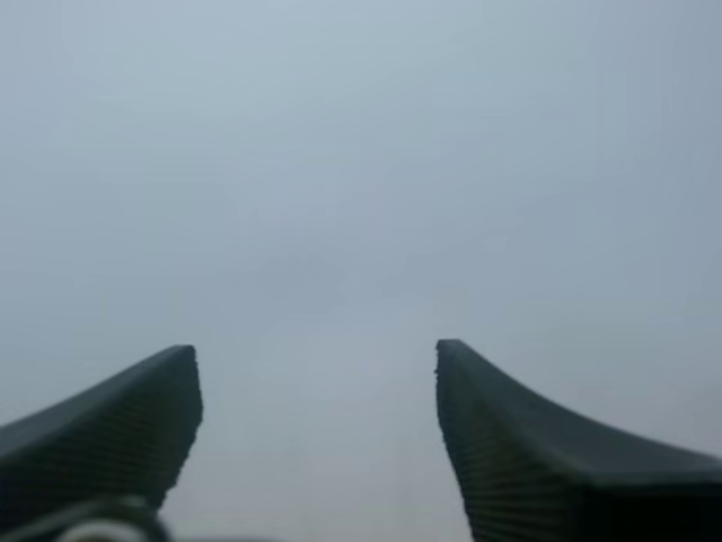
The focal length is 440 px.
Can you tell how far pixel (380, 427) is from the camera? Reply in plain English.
It's roughly 31.7 cm from the lens.
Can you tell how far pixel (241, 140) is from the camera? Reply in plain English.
It's roughly 23.2 cm from the lens.
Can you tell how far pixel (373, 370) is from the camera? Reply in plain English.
It's roughly 29.1 cm from the lens.
